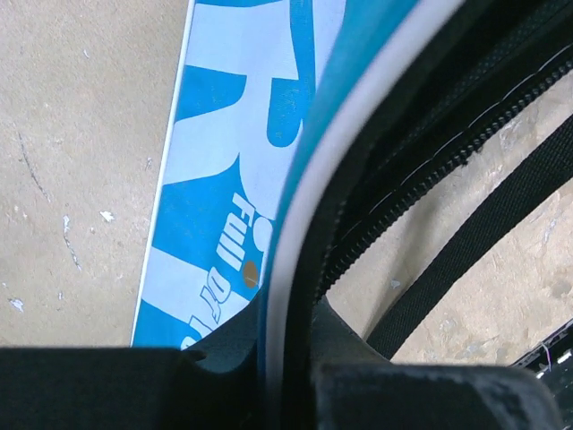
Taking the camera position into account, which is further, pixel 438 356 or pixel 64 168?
pixel 438 356

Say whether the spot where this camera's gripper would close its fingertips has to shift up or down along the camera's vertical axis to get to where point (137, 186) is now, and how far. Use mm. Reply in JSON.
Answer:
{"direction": "up", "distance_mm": 41}

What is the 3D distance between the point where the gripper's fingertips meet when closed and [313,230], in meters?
0.083

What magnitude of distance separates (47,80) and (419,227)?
208mm

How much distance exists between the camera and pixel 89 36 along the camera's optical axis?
0.194m

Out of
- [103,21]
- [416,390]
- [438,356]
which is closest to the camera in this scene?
[416,390]

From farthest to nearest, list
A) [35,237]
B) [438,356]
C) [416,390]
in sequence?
1. [438,356]
2. [35,237]
3. [416,390]

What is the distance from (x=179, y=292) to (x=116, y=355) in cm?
18.6

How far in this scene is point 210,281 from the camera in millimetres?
205

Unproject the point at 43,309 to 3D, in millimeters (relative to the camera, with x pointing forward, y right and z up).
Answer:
(221, -134, -52)

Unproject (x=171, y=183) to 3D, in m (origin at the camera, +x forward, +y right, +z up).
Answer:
(0.207, -0.060, 0.017)

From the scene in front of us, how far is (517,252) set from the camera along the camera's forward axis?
0.725 ft

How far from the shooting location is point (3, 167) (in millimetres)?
205

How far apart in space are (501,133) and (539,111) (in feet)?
0.082

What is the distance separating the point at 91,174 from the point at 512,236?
0.238 meters

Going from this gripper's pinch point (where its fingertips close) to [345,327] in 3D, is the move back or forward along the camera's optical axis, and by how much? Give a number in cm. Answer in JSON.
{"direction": "back", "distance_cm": 5.5}

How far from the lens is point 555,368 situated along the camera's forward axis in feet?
0.768

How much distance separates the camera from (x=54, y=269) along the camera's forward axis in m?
0.217

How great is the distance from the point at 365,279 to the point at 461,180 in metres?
0.079

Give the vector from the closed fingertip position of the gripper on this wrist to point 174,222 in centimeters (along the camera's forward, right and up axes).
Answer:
(6.1, -6.3, 2.2)

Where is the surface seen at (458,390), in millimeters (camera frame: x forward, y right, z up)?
(31, 14, -15)

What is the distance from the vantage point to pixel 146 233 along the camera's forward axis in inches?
8.42

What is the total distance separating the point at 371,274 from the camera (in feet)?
0.729

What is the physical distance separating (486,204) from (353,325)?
0.106m

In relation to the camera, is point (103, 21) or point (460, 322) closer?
point (103, 21)

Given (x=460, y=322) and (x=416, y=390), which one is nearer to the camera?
(x=416, y=390)

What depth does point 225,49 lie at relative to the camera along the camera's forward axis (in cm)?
18.7
